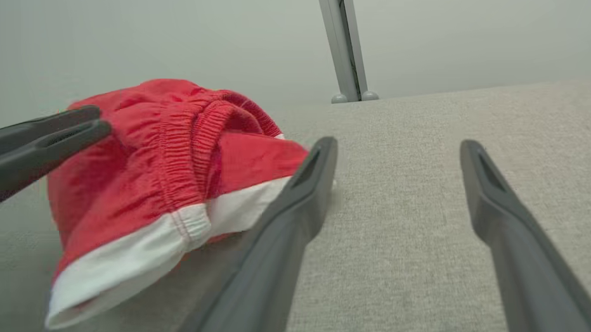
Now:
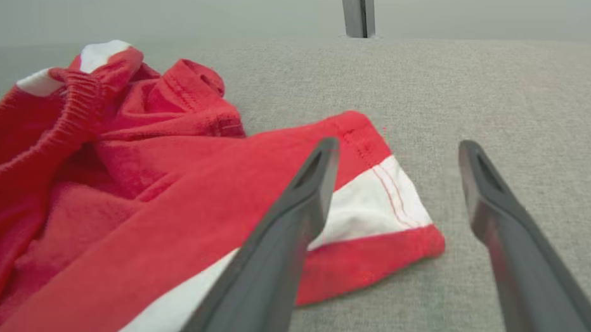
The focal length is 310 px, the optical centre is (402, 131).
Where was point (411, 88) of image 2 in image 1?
[396, 151]
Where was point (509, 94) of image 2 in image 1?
[487, 146]
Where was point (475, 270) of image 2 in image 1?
[460, 330]
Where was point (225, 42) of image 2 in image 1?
hidden
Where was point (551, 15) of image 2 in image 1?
[530, 55]
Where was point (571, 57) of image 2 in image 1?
[545, 101]
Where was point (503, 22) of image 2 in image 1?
[485, 66]
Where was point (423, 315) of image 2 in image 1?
out of view
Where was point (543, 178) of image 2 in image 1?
hidden
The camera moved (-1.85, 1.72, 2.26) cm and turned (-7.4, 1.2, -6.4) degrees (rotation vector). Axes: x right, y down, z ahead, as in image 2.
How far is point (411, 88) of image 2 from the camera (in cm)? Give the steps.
Same point in image 1: (396, 151)
Lens distortion: small
With the camera's turn undone = (396, 151) rotated by (7.4, -1.2, 6.4) degrees = (390, 110)
Disparity in y = 110 − 88 = 22 px
Pixels from centre = 110 − 131 = -21 px
Depth = (focal length × move down − pixels from centre × move ahead) / disparity = (310 × 1.72 − (-21) × 2.26) / 22 = (533.2 − (-47.46)) / 22 = 580.66 / 22 = 26.4 cm
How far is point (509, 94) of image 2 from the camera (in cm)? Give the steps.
Same point in image 1: (487, 146)
Lens distortion: small
With the camera's turn undone = (487, 146) rotated by (7.4, -1.2, 6.4) degrees = (480, 115)
Disparity in x = 480 − 509 = -29 px
Pixels from centre = 480 − 402 = 78 px
Depth = (focal length × move right − pixels from centre × move ahead) / disparity = (310 × (-1.85) − 78 × 2.26) / (-29) = (-573.5 − 176.28) / (-29) = -749.78 / (-29) = 25.9 cm
